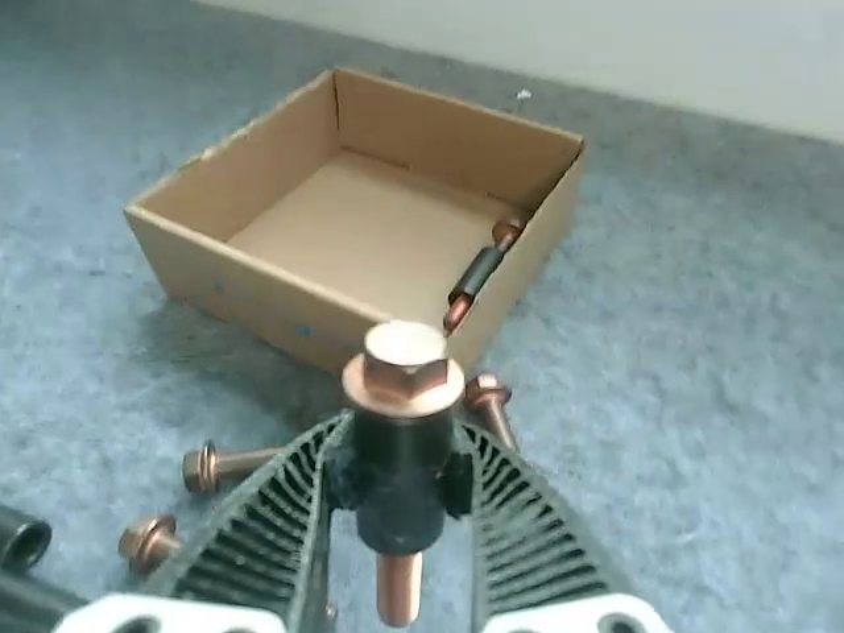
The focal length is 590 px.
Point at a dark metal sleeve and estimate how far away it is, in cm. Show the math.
Position in the image: (24, 534)
Edge pixels: (25, 514), (25, 567)
Size in pixels = 567 − 514 = 53 px
Actual size ≈ 1.8 cm
Depth = focal length × actual size / size in pixels = 590 × 1.8 / 53 = 20.0 cm
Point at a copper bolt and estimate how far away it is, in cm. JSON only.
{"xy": [148, 541], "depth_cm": 19.3}
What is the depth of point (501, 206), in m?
0.334
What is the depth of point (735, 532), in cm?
21.0
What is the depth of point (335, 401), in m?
0.246
